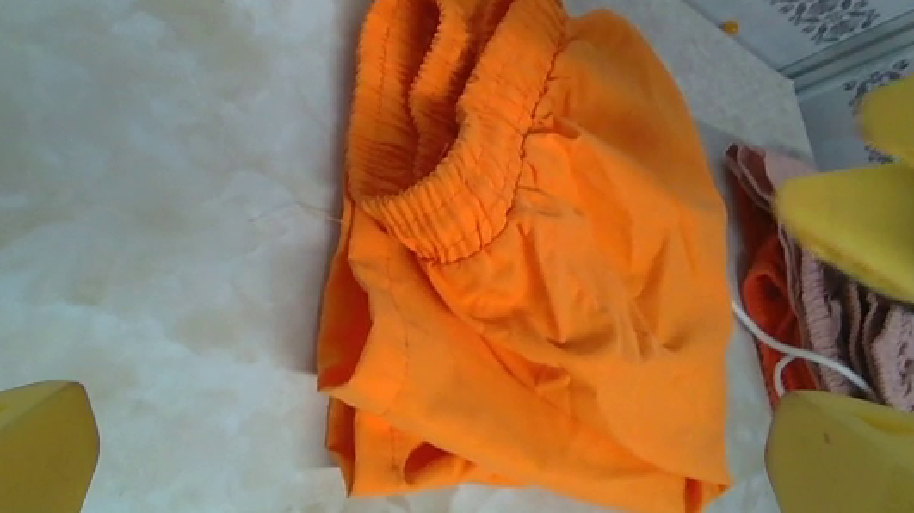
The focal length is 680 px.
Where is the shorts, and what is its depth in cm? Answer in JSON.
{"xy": [541, 238], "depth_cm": 29.7}
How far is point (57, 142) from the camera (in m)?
0.23
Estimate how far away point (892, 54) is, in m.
0.77
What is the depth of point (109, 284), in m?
0.22
